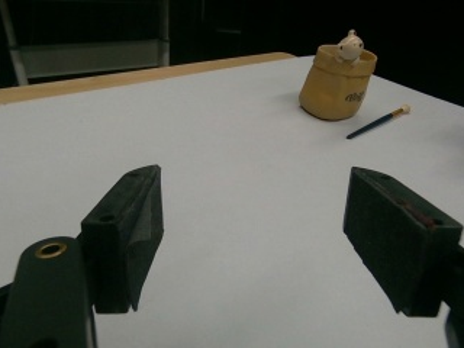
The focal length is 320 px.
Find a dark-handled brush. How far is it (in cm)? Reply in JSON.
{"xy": [376, 122], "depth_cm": 41.0}
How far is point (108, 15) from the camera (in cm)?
147.7
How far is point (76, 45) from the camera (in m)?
1.478
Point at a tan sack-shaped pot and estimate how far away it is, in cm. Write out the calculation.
Location: (338, 87)
Endpoints: (311, 69), (366, 91)
Size in the image = sqrt((366 - 311)^2 + (91 - 69)^2) = 59 px
Physical size ≈ 7.5 cm
Distance from the camera = focal length * physical size / size in the image = 320 * 7.5 / 59 = 40.7 cm
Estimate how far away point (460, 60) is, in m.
0.627
